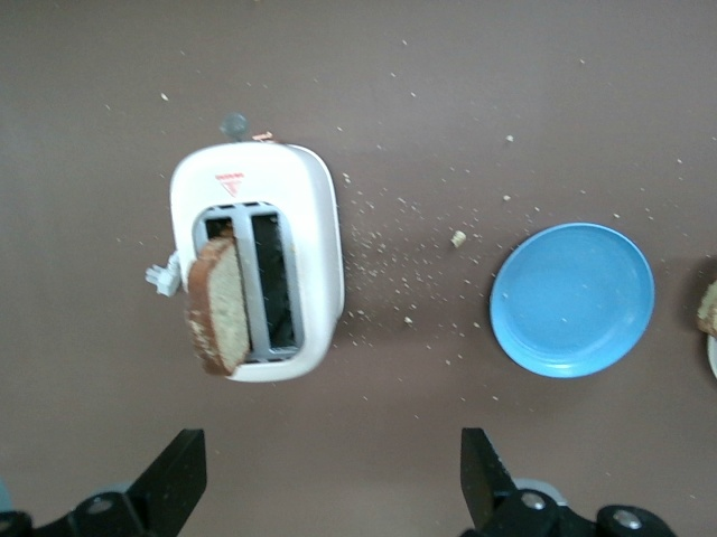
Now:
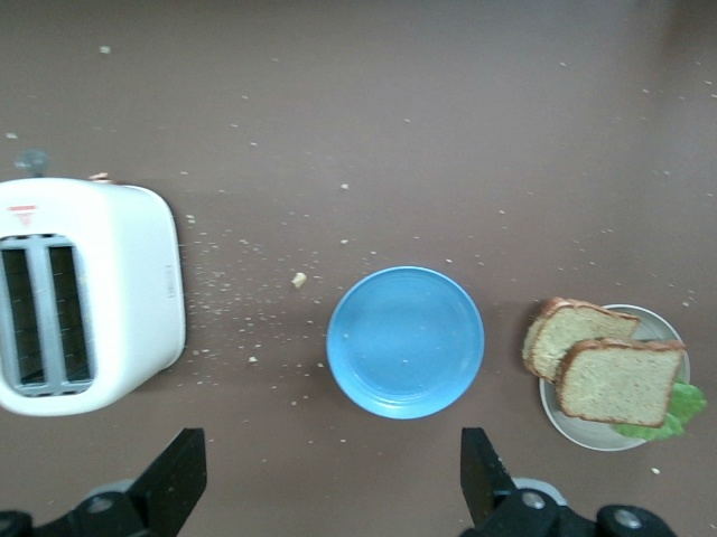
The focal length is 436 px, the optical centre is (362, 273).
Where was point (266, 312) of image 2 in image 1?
[422, 273]
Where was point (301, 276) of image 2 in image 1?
[461, 235]
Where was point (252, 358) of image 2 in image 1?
[407, 319]
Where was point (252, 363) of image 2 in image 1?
[407, 323]
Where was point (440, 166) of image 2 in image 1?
[615, 112]
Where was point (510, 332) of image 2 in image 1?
[676, 290]
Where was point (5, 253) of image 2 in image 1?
[209, 223]
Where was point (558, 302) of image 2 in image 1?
out of view
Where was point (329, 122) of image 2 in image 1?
[496, 67]
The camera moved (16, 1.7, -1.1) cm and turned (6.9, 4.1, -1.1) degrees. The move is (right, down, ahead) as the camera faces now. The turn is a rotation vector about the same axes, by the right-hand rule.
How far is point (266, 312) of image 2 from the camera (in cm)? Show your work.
Same point in image 1: (422, 273)
Lens distortion: small
Corrected for the turn = (422, 273) rotated by (-6.9, -4.1, 1.1) degrees = (390, 326)
Disparity in x = 390 − 266 = 124 px
Pixels from centre = 390 − 362 = 28 px
Depth = (focal length × move right − pixels from centre × move ahead) ÷ disparity = (436 × 16 − 28 × (-1.1)) ÷ 124 = (6976 − (-30.8)) ÷ 124 = 7006.8 ÷ 124 = 56.5 cm
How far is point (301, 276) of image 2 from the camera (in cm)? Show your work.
Same point in image 1: (461, 235)
Lens distortion: small
Corrected for the turn = (461, 235) rotated by (-6.9, -4.1, 1.1) degrees = (429, 289)
Disparity in x = 429 − 301 = 128 px
Pixels from centre = 429 − 362 = 67 px
Depth = (focal length × move right − pixels from centre × move ahead) ÷ disparity = (436 × 16 − 67 × (-1.1)) ÷ 128 = (6976 − (-73.7)) ÷ 128 = 7049.7 ÷ 128 = 55.1 cm
